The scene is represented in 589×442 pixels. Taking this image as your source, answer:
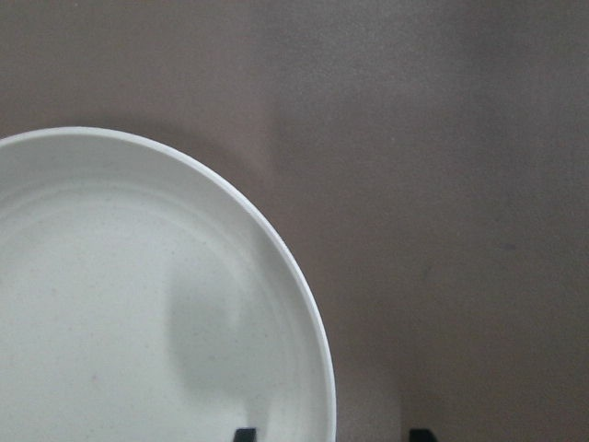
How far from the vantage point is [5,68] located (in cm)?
19.3

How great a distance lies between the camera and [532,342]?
162 millimetres

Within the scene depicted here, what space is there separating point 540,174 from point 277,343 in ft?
0.40

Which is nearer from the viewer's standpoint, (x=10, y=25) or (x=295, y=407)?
(x=295, y=407)

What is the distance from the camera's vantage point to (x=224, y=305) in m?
0.17

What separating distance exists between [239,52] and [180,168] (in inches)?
2.30

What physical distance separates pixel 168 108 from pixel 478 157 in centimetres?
12.9

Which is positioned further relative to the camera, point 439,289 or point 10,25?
point 10,25

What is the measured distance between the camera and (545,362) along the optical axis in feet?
0.53

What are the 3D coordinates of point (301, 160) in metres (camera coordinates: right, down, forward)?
(0.002, -0.024, 0.175)

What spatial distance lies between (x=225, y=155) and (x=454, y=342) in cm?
11.9

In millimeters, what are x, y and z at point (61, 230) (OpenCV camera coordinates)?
(-98, 5, 178)

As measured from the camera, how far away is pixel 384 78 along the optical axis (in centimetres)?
17.3

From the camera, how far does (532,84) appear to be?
166mm

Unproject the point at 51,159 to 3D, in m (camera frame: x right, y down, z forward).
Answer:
(-0.095, -0.023, 0.165)

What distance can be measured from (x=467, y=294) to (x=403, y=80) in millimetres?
88

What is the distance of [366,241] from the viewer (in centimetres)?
17.1

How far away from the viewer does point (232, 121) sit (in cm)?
17.9

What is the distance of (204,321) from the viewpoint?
0.17 meters

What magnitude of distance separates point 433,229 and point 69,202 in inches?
5.82

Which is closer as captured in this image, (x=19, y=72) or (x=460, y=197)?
(x=460, y=197)
